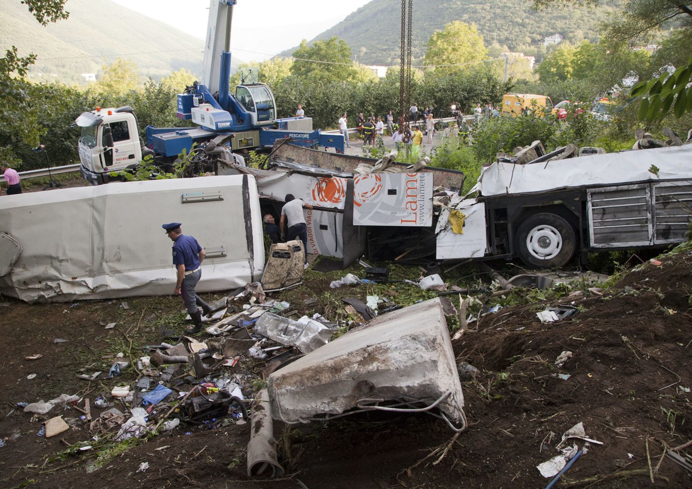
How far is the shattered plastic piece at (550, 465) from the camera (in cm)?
285.4
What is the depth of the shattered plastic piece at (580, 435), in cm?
304.3
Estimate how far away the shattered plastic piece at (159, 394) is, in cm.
539.8
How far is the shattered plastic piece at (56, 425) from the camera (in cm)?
493.8
